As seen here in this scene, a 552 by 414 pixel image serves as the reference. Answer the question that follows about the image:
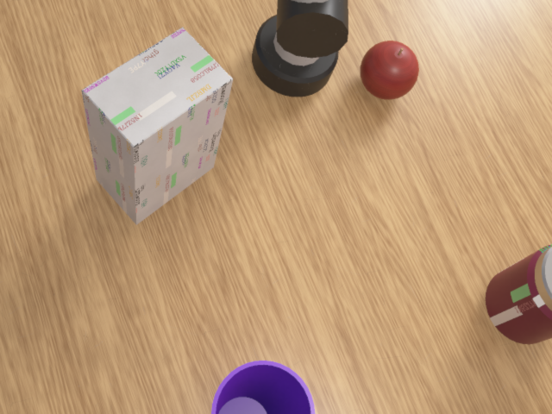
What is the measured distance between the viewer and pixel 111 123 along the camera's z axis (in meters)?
0.474

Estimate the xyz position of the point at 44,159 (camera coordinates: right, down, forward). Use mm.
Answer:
(-221, -46, 623)

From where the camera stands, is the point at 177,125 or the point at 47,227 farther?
the point at 47,227

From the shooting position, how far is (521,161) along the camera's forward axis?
72.4 cm

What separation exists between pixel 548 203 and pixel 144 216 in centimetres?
43.0

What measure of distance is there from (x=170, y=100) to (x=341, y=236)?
0.242m

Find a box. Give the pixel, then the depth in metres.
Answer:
(156, 122), 0.479 metres

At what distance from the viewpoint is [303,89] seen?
683mm

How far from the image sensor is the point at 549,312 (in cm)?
56.3

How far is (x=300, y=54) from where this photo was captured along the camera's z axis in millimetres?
639

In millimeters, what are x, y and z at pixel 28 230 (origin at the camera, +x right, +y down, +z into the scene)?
(-226, 22, 594)

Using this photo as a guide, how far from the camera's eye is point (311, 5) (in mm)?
584

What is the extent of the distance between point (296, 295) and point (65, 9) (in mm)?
386

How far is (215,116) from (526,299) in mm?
316

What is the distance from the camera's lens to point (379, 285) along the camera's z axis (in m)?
0.637

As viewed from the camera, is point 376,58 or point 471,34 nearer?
point 376,58

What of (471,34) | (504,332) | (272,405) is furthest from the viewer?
(471,34)

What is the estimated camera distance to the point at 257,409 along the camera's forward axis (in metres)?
0.568
